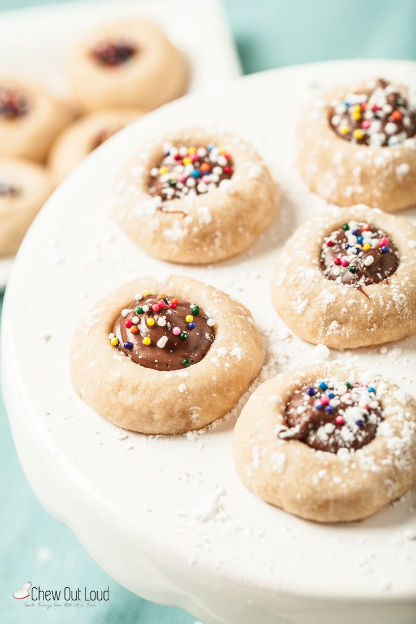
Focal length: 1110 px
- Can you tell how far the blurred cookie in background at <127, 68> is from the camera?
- 46.0 cm
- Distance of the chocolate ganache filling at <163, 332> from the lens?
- 27.4 cm
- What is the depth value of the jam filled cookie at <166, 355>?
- 27.3 cm
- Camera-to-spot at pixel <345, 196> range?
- 31.2 cm
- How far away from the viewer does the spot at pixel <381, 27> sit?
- 47.4 cm
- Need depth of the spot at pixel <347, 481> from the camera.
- 24.9 cm
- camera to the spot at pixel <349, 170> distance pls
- 30.9 cm
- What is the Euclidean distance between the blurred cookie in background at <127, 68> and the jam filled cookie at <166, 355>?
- 21.8 cm
